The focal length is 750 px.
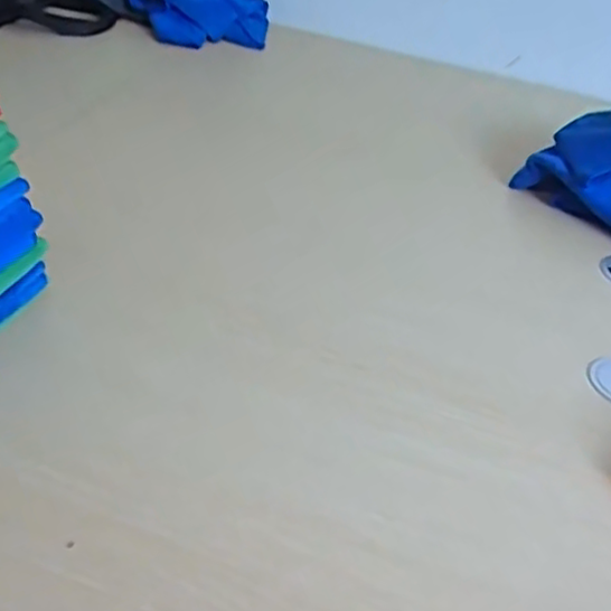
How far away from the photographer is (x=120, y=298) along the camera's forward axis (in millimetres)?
687

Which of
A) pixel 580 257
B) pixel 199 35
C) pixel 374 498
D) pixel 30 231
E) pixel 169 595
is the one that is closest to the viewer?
pixel 169 595

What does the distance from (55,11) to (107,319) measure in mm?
888

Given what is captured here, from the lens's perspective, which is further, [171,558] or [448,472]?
[448,472]

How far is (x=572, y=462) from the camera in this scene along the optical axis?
607mm

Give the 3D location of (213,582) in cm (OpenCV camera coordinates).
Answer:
(-6.1, 18.1, 47.6)

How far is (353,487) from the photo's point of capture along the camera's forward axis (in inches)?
21.64

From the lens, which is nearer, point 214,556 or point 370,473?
point 214,556

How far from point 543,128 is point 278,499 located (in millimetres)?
838

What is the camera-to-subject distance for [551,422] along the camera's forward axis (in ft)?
2.138

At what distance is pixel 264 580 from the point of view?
48.2cm

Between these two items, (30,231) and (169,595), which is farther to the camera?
(30,231)

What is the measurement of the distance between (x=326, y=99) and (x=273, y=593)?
2.641 ft

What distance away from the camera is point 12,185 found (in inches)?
24.25

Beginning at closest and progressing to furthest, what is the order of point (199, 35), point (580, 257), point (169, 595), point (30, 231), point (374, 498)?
1. point (169, 595)
2. point (374, 498)
3. point (30, 231)
4. point (580, 257)
5. point (199, 35)

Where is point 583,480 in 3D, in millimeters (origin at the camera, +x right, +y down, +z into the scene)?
(219, 139, 590)

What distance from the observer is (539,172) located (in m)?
0.974

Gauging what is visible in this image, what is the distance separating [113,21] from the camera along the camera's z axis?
133.0 centimetres

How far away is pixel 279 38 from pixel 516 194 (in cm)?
61.4

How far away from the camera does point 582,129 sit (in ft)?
3.215

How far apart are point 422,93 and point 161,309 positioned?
712mm

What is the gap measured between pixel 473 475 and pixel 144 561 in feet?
0.855

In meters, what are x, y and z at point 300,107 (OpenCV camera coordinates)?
(-0.008, -0.276, 1.071)
